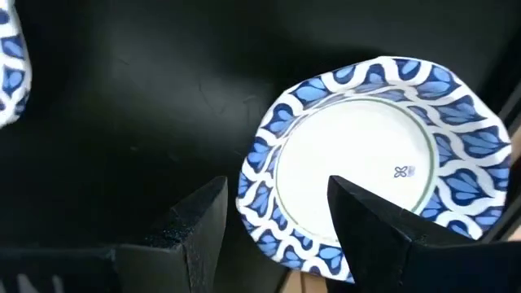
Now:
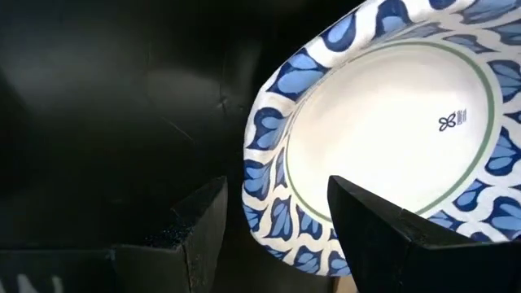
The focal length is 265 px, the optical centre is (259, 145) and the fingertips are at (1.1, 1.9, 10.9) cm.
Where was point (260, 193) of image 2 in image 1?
[257, 166]
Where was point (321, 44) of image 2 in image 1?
[331, 76]
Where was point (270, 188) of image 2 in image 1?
[263, 168]
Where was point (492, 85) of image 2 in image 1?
[434, 151]
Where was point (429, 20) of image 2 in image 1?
[397, 86]
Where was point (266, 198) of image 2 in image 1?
[258, 174]
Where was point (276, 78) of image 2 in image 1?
[297, 87]
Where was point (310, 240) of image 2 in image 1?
[277, 229]
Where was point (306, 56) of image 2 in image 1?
[320, 80]
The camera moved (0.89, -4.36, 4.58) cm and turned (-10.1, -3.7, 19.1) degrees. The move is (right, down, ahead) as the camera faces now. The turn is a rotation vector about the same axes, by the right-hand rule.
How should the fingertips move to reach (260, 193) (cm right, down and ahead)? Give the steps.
In image 1: (257, 166)
Lens distortion: small
With the camera's turn undone = (257, 166) rotated by (10.1, 3.7, -19.1) degrees = (273, 117)
Parallax in y = 117 − 193 = -76 px
Pixels from centre = 117 − 145 = -28 px
Depth = (focal length × move down − pixels from centre × move ahead) / parallax = (265 × (-4.36) − (-28) × 4.58) / (-76) = (-1155.4 − (-128.24)) / (-76) = -1027.16 / (-76) = 13.5 cm
Right of the camera = (x − centre x) × depth / focal length = (260 − 259) × 13.5 / 265 = 0.1 cm
Down from the camera = (y − centre y) × depth / focal length = (193 − 145) × 13.5 / 265 = 2.4 cm
From the fingertips = (right, down, depth) − fingertips = (0.1, 2.4, 13.5) − (1.1, 1.9, 10.9) = (-1.0, 0.5, 2.6) cm
Between the fingers? no
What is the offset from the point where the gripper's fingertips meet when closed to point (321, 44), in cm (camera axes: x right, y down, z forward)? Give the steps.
In image 1: (331, 76)
Lens distortion: small
With the camera's turn undone = (331, 76) rotated by (10.1, 3.7, -19.1) degrees = (318, -3)
Parallax in y = -3 − 44 = -47 px
Pixels from centre = -3 − 145 = -148 px
Depth = (focal length × move down − pixels from centre × move ahead) / parallax = (265 × (-4.36) − (-148) × 4.58) / (-47) = (-1155.4 − (-677.84)) / (-47) = -477.56 / (-47) = 10.2 cm
Right of the camera = (x − centre x) × depth / focal length = (321 − 259) × 10.2 / 265 = 2.4 cm
Down from the camera = (y − centre y) × depth / focal length = (44 − 145) × 10.2 / 265 = -3.9 cm
From the fingertips = (right, down, depth) − fingertips = (2.4, -3.9, 10.2) − (1.1, 1.9, 10.9) = (1.3, -5.8, -0.7) cm
Between the fingers? no
